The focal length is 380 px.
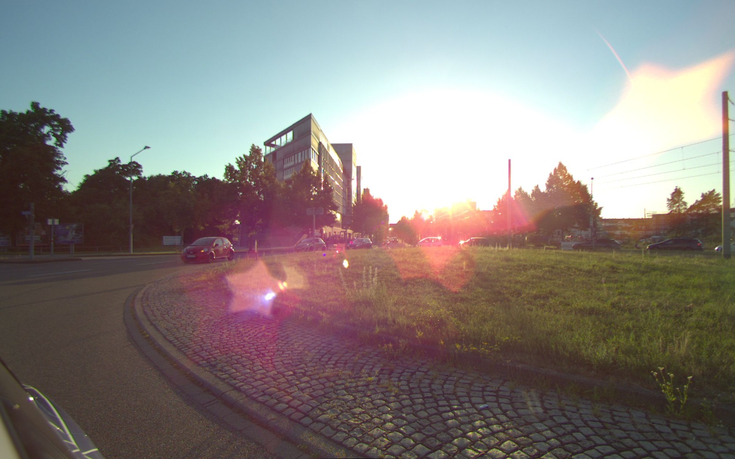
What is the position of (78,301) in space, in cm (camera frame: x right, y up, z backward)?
(-658, -165, -886)

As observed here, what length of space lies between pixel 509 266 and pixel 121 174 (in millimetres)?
75749

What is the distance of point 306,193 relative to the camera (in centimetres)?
5312

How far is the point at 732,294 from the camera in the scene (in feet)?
22.5

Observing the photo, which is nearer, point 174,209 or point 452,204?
point 174,209

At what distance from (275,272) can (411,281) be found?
4.97m

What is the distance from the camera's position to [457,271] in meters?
11.5

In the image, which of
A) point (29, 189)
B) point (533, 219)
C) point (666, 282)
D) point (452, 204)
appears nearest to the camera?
point (666, 282)

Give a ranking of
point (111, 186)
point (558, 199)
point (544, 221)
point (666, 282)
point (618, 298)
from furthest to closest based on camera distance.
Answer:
point (544, 221) → point (558, 199) → point (111, 186) → point (666, 282) → point (618, 298)

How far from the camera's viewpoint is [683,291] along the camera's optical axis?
7389 millimetres

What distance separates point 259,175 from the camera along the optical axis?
161ft

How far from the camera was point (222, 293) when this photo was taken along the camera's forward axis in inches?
351

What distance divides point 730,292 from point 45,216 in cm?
5565

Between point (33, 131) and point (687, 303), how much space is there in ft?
201

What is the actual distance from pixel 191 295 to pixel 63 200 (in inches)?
1898

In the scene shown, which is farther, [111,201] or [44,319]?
[111,201]

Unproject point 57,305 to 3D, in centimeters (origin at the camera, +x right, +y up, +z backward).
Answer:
(-666, -164, -837)

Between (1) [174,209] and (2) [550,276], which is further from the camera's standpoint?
(1) [174,209]

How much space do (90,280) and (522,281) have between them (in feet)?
46.3

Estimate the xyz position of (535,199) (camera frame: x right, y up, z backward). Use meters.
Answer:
(31.49, 5.10, -69.16)

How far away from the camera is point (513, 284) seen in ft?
29.3

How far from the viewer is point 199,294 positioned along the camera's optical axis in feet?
29.5

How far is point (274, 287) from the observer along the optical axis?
8.98 m
